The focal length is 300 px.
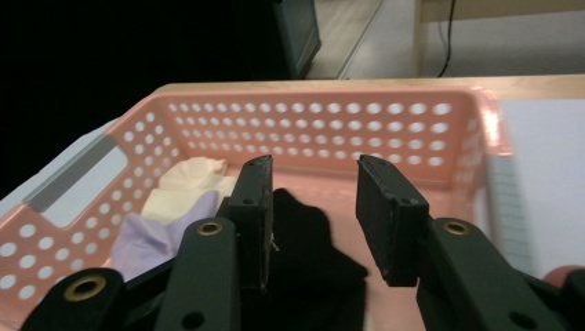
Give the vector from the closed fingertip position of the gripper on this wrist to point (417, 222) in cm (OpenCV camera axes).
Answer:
(2.2, 0.8, -3.9)

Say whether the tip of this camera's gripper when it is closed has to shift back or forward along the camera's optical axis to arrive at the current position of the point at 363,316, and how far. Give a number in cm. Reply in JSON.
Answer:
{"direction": "forward", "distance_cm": 5.5}

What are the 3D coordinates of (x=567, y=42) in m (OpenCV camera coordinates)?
(1.378, -0.616, 1.493)

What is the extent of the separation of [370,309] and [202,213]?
0.140 m

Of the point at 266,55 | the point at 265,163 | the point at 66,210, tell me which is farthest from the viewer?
the point at 266,55

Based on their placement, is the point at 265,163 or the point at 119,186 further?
the point at 119,186

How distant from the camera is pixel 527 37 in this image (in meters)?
1.615

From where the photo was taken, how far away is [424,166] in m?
0.234

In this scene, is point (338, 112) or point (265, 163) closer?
point (265, 163)

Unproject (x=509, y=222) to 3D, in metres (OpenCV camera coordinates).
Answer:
(0.087, 0.023, 0.118)

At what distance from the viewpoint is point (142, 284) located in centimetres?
6.3

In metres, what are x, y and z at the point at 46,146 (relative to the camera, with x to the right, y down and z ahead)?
(-0.805, -0.060, 0.975)

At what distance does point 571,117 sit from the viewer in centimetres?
25.9

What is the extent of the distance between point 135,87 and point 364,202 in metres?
1.413

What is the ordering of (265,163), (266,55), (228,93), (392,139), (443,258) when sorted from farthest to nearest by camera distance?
(266,55) > (228,93) > (392,139) > (265,163) > (443,258)

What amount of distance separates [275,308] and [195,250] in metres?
0.117

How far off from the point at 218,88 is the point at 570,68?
163.7 centimetres

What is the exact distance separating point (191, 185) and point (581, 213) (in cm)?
30.4

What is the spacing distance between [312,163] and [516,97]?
0.240 metres

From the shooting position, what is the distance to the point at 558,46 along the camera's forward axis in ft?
4.892

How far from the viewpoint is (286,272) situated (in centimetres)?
16.6

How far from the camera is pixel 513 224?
0.118 meters

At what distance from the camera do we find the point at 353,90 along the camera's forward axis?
0.217 meters

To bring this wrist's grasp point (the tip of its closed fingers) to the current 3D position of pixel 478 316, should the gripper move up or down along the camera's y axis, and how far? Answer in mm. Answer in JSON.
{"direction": "down", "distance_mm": 18}

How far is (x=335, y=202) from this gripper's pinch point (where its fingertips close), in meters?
0.142

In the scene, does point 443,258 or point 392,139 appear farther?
point 392,139

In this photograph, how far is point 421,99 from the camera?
0.201 meters
